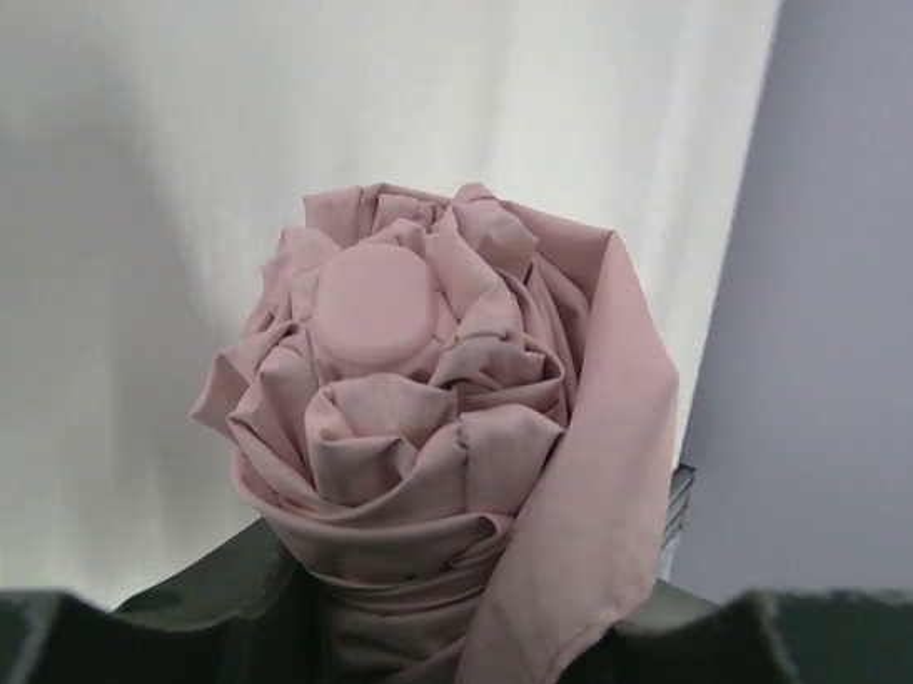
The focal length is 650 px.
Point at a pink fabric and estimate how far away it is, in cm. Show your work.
Position in the image: (468, 491)
Opposite edges: (286, 543), (674, 390)
Apparent size = √((674 − 286)² + (543 − 390)²) = 417 px
Actual size ≈ 5.3 cm
Distance = focal length × actual size / apparent size = 650 × 5.3 / 417 = 8.3 cm
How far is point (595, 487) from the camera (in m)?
0.08
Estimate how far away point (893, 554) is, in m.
0.66
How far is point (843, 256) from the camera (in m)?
0.62
